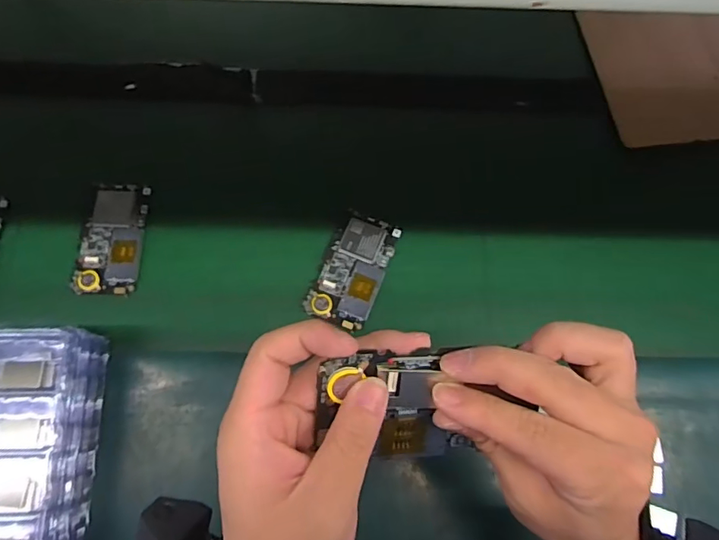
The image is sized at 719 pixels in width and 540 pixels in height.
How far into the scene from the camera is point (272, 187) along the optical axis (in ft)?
2.250

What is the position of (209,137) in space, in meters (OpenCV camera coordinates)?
(-0.204, -0.180, 0.678)

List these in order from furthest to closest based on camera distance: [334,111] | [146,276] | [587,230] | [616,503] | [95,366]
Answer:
[334,111] > [587,230] > [146,276] > [95,366] > [616,503]

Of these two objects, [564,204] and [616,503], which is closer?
[616,503]

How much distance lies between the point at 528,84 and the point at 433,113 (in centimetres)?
11.8

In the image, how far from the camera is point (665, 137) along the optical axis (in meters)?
0.699

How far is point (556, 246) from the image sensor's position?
567 mm

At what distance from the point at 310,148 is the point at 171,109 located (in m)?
0.198

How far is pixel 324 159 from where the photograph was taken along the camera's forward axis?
681mm

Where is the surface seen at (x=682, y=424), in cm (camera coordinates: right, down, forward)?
(31.4, 15.0, 48.8)

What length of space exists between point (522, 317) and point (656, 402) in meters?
0.148

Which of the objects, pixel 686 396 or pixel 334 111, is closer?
pixel 686 396

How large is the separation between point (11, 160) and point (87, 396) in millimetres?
440

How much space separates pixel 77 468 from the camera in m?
0.418

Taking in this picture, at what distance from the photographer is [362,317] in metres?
0.507

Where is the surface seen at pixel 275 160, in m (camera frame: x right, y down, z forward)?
(-0.114, -0.149, 0.680)

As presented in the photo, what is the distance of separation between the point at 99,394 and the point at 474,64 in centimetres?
54.7

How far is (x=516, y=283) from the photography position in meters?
0.542

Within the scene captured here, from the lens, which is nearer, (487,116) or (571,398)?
(571,398)

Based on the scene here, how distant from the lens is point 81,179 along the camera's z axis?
0.724m

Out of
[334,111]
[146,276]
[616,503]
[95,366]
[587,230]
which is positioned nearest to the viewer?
[616,503]

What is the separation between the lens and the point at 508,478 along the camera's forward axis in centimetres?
24.9

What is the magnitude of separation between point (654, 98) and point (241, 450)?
2.385 feet
